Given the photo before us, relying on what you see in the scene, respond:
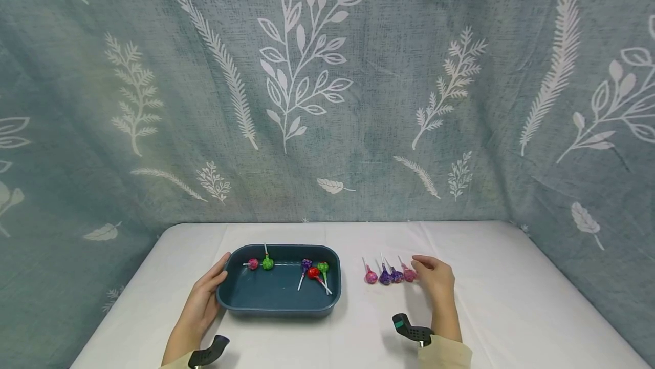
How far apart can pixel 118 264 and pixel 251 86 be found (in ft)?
1.772

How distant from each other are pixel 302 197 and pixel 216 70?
37.7cm

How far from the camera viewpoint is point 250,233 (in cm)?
70.2

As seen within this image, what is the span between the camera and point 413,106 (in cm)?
49.7

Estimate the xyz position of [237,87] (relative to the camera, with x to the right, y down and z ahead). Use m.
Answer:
(-0.153, -0.199, 0.469)

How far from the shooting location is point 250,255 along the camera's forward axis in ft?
1.952

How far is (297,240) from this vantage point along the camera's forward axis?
67.0 centimetres

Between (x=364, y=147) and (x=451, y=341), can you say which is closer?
(x=451, y=341)

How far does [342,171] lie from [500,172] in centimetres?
37.6

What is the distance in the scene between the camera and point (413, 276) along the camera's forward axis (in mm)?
569

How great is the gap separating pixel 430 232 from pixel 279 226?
42.6 centimetres

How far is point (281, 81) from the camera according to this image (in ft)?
1.537

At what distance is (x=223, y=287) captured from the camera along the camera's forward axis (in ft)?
1.827

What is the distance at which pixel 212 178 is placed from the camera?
63.2cm

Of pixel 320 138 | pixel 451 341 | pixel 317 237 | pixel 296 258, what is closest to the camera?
pixel 451 341

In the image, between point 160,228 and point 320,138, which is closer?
point 320,138

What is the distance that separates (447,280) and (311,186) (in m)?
0.364

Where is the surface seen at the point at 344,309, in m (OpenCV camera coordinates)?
(0.052, 0.287, 0.523)

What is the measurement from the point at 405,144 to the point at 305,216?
35.5cm

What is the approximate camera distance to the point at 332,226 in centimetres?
72.6

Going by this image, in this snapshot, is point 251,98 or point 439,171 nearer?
point 251,98

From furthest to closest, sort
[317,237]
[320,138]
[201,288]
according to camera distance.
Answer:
[317,237] → [320,138] → [201,288]

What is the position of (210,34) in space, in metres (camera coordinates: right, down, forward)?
(-0.176, -0.267, 0.408)
